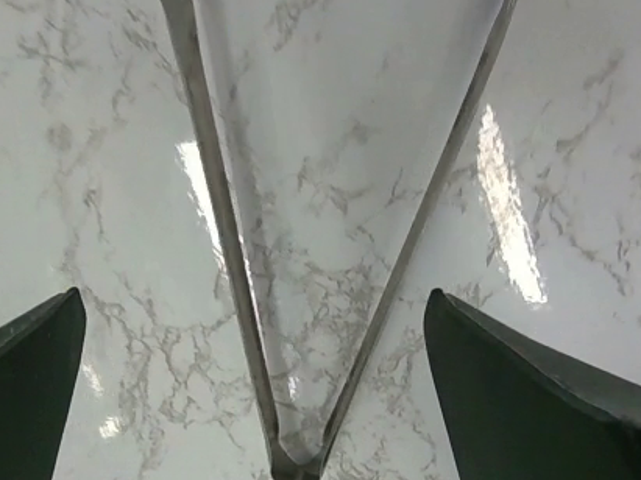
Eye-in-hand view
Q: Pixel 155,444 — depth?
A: Roughly 0.306 m from the viewpoint.
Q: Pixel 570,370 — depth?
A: Roughly 0.100 m from the viewpoint.
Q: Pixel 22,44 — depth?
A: Roughly 0.253 m from the viewpoint.
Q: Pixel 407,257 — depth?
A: Roughly 0.260 m from the viewpoint.
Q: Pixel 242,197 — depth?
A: Roughly 0.262 m from the viewpoint.
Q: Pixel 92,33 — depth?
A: Roughly 0.249 m from the viewpoint.
